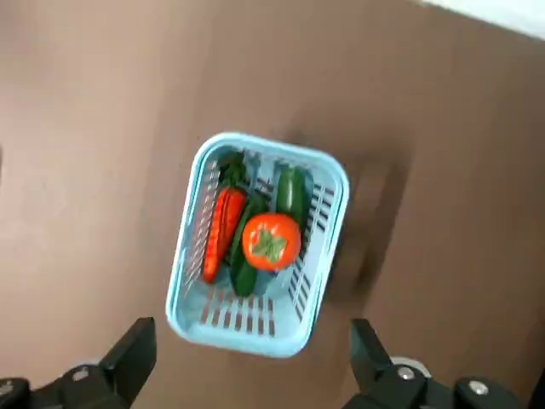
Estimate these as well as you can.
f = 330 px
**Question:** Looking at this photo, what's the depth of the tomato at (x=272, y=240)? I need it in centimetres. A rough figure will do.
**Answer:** 48 cm.

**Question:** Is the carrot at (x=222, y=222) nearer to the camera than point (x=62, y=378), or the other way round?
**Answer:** Point (x=62, y=378).

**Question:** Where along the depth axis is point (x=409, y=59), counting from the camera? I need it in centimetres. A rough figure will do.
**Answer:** 54 cm.

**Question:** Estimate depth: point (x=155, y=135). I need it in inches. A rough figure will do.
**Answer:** 21 in.

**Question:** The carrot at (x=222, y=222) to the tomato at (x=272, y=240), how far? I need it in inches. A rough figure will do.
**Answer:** 4 in.

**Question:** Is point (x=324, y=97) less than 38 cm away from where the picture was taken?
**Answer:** No.

